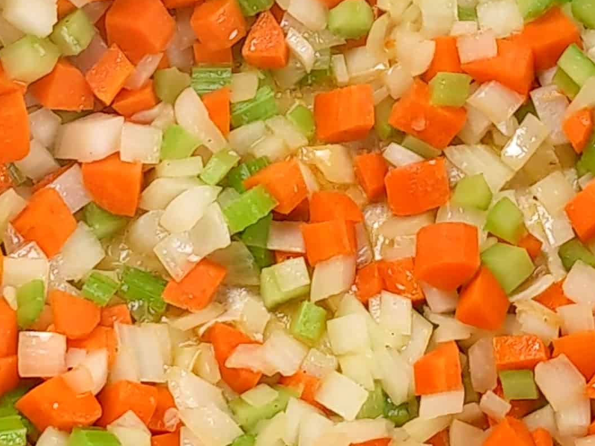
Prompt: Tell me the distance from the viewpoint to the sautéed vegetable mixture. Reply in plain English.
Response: In camera coordinates, the sautéed vegetable mixture has a depth of 50.4 cm.

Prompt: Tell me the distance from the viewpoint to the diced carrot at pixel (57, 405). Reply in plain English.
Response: In camera coordinates, the diced carrot at pixel (57, 405) has a depth of 46.3 cm.

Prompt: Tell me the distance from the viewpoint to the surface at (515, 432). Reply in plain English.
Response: In camera coordinates, the surface at (515, 432) has a depth of 47.3 cm.

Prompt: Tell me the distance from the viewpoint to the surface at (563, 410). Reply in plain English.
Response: In camera coordinates, the surface at (563, 410) has a depth of 47.9 cm.

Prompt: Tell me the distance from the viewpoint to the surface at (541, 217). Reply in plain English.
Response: In camera coordinates, the surface at (541, 217) has a depth of 49.9 cm.

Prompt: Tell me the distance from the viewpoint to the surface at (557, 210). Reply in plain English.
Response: In camera coordinates, the surface at (557, 210) has a depth of 49.9 cm.

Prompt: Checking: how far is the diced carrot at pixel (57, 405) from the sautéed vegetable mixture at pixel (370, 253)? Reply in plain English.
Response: The actual distance between the diced carrot at pixel (57, 405) and the sautéed vegetable mixture at pixel (370, 253) is close to 9.7 cm.

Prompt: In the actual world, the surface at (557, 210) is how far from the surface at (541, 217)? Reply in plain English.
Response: A straight line from the surface at (557, 210) to the surface at (541, 217) would be 0.5 cm long.

